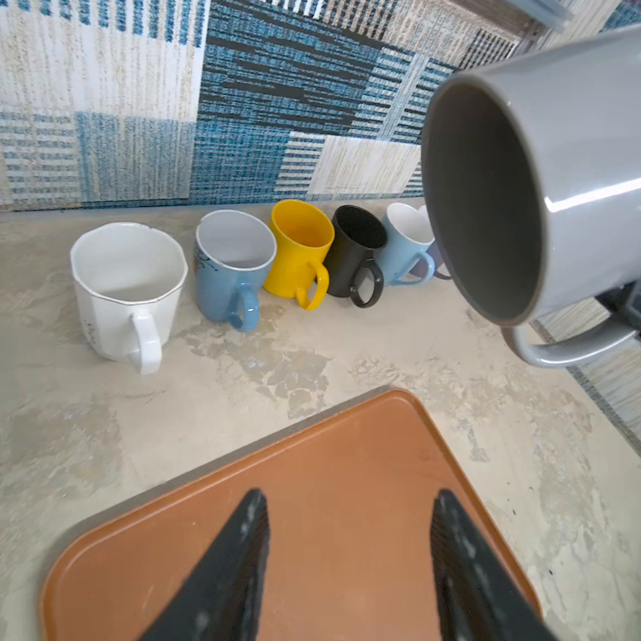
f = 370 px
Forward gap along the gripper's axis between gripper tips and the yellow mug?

~42.0 centimetres

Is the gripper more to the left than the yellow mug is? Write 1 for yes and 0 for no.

0

